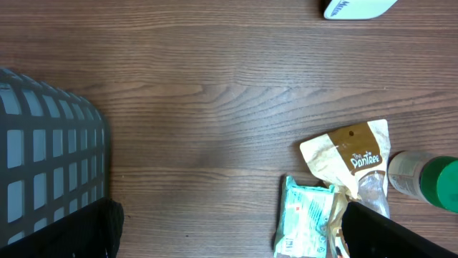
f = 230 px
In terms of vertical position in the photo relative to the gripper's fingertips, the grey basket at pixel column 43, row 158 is further up.
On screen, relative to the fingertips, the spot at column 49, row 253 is lower.
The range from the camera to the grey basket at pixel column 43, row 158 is 183 millimeters.
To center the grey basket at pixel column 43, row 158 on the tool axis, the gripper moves 148 millimeters left and 28 millimeters down.
